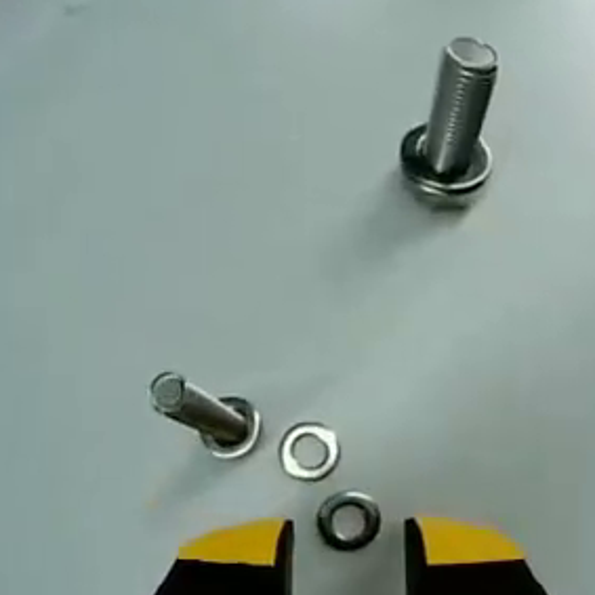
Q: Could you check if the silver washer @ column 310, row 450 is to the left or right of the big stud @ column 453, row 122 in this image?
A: left
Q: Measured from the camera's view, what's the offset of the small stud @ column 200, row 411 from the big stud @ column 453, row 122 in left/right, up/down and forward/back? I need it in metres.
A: 0.069 metres left; 0.087 metres down; 0.036 metres back
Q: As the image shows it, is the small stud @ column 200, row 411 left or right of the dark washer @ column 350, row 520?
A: left
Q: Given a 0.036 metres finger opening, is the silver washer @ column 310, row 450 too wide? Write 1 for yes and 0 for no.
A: 0
